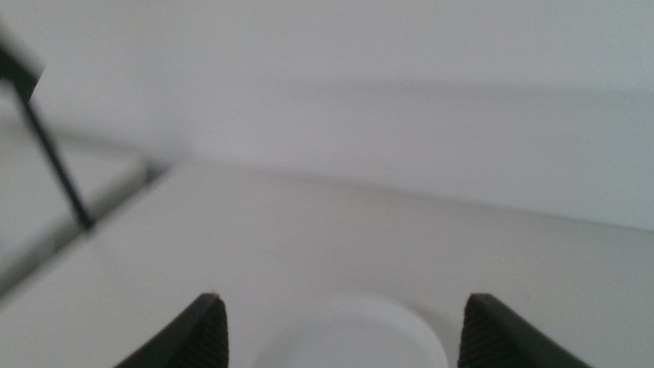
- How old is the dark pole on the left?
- The photo can't tell its age.
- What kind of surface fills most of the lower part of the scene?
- A plain, pale flat surface.
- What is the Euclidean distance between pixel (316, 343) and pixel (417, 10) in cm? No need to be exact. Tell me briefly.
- Looks like 37 centimetres.
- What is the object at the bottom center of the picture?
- It is a round white object that looks like a plate or lid.
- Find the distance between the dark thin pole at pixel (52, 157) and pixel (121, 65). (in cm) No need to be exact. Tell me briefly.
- Somewhere around 23 centimetres.
